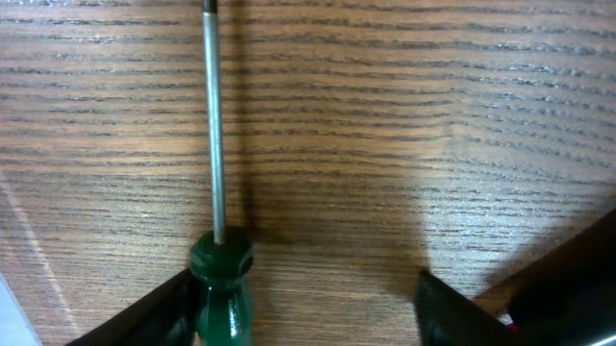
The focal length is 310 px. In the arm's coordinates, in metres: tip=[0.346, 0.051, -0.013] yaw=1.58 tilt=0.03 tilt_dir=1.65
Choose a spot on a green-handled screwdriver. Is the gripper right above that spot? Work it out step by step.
Green-handled screwdriver: at (222, 283)
Going straight down, the gripper lands at: (304, 282)
Error right in the image ≈ -0.022 m
Error up in the image ≈ 0.010 m
Image right, in the arm's axes = (cos(yaw), sin(yaw)) = (cos(1.58), sin(1.58)) = (-0.009, 1.000)
Image up, in the arm's axes = (-sin(yaw), cos(yaw)) = (-1.000, -0.009)
Move = error right * image right + error up * image up = -0.022 * (-0.009, 1.000) + 0.010 * (-1.000, -0.009) = (-0.010, -0.022) m
New position = tip + move = (0.346, 0.051) + (-0.010, -0.022) = (0.336, 0.029) m
Length of the move = sqrt((-0.010)^2 + (-0.022)^2) = 0.024 m
Lined up (within 0.02 m)? 0.024 >= 0.02, so no
